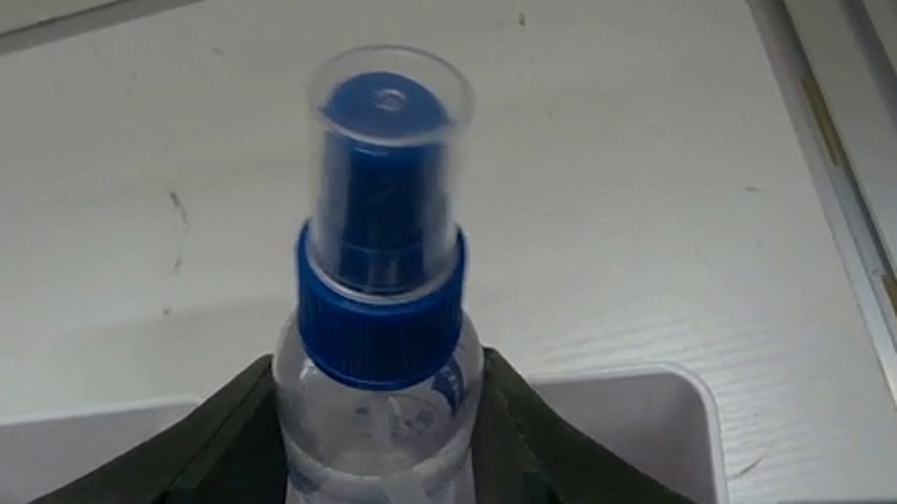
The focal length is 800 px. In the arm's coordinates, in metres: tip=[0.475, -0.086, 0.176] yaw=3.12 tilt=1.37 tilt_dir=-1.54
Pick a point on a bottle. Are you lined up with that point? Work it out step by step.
Bottle: pixel (379, 351)
Where the gripper would land, going straight down: (380, 369)
Offset right in the image ≈ 0.010 m
Offset up in the image ≈ -0.012 m, ignoring height (the point only appears above the landing spot because of the viewpoint)
Image right, in the arm's axes = (cos(yaw), sin(yaw)) = (cos(3.12), sin(3.12)) = (-1.000, 0.022)
Image up, in the arm's axes = (-sin(yaw), cos(yaw)) = (-0.022, -1.000)
Move = offset right · image right + offset up · image up = 0.010 · (-1.000, 0.022) + (-0.012) · (-0.022, -1.000) = (-0.010, 0.012) m
Target = tip + move = (0.475, -0.086) + (-0.010, 0.012) = (0.465, -0.074) m
Length of the move = √((-0.010)² + 0.012²) = 0.016 m
Lined up (within 0.02 m)? 0.016 < 0.02, so yes
